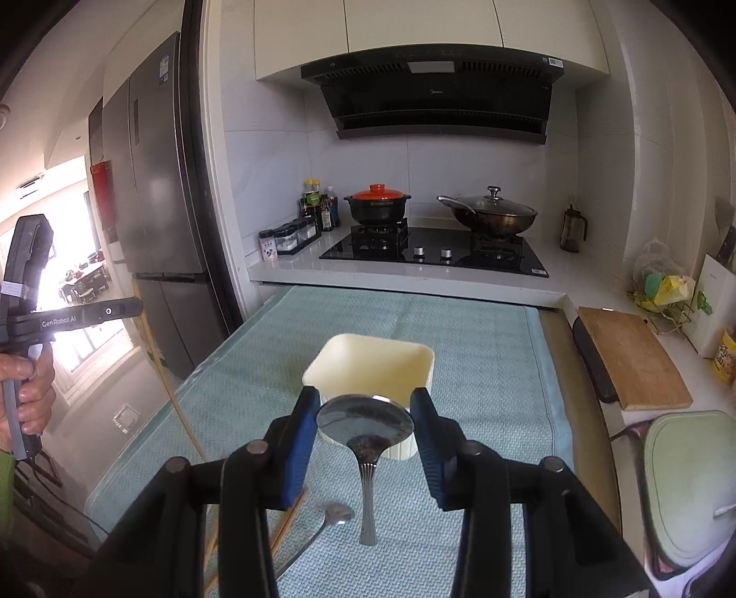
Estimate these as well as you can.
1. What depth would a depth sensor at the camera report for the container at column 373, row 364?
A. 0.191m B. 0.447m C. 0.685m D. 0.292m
B. 0.447m
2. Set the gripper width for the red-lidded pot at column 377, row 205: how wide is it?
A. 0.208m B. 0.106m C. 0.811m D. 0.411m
A. 0.208m
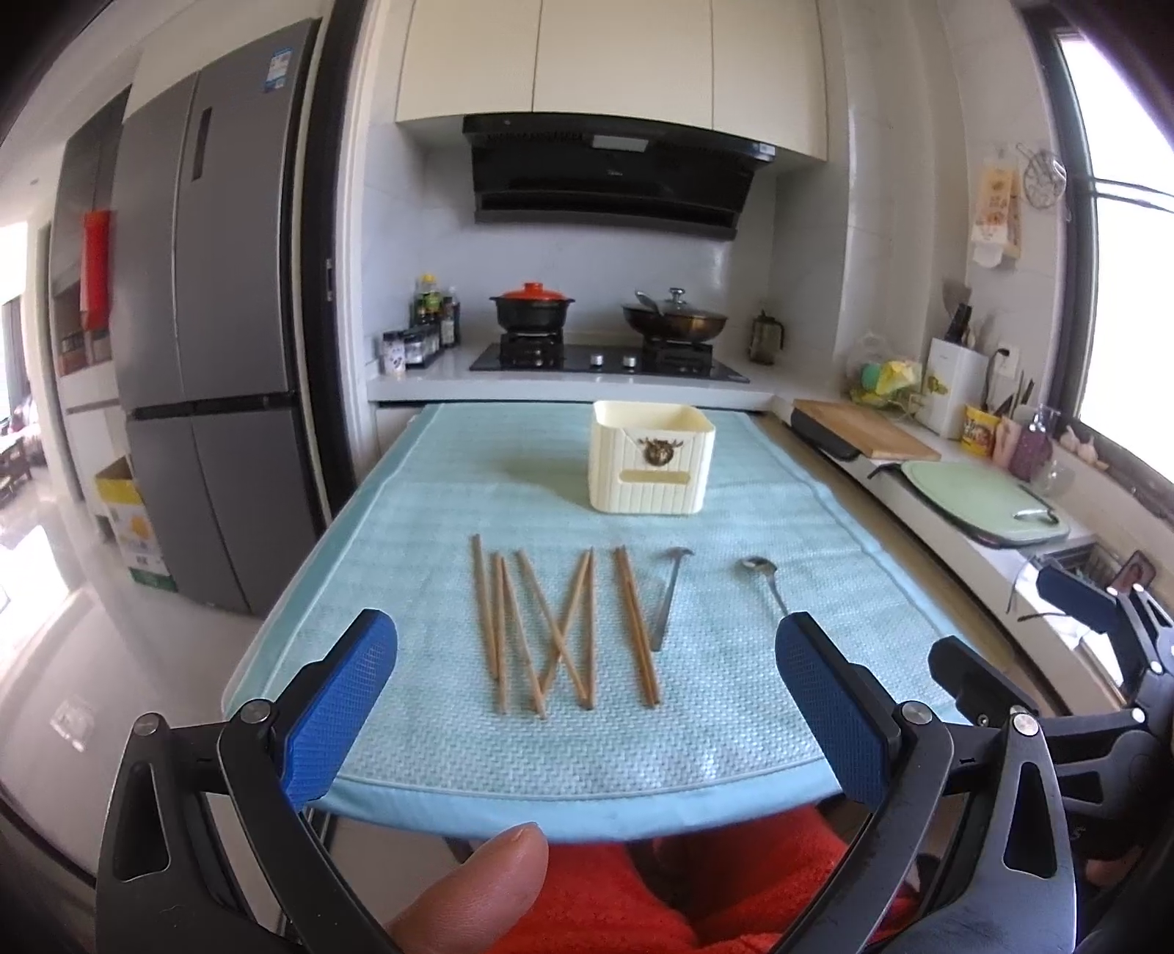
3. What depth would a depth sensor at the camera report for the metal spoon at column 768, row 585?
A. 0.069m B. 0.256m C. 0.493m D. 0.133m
C. 0.493m
